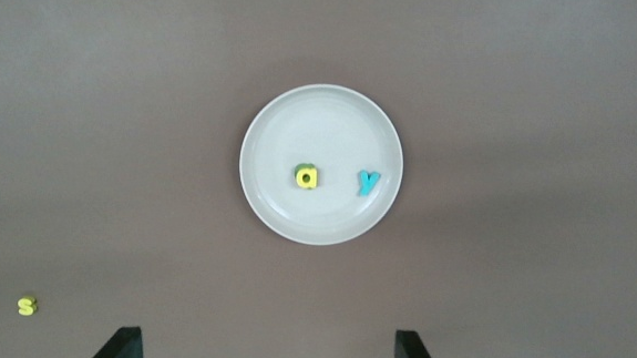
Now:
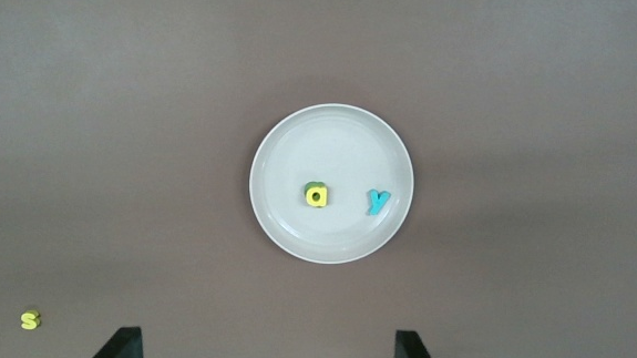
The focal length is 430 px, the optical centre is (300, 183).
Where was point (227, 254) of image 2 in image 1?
[220, 237]
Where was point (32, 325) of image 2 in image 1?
[29, 311]
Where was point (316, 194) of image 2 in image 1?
[306, 176]
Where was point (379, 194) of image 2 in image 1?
[369, 175]
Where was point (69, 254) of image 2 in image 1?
[63, 240]
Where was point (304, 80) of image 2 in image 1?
[292, 61]
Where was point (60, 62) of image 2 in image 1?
[47, 48]
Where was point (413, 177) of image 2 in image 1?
[403, 158]
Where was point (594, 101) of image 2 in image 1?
[583, 78]
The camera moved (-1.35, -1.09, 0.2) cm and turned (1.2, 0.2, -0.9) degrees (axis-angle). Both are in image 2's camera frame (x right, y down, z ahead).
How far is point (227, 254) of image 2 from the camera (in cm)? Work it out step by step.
Match in image 1: (220, 237)
Lens distortion: small
Without the rotation = (220, 237) rotated by (-1.2, -0.2, 0.9) degrees = (217, 245)
Shift in x = 217 - 227 = -10 px
Pixels from centre = 217 - 300 = -83 px
Depth = (focal length * move right - pixels from centre * move ahead) / shift = (430 * (-1.35) - (-83) * 0.2) / (-10) = (-580.5 - (-16.6)) / (-10) = -563.9 / (-10) = 56.4 cm
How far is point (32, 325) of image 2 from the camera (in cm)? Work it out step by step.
Match in image 1: (29, 311)
Lens distortion: small
Without the rotation = (29, 311) rotated by (-1.2, -0.2, 0.9) degrees = (23, 317)
Shift in x = 23 - 32 = -9 px, too small to triangulate
Depth: about 57.4 cm
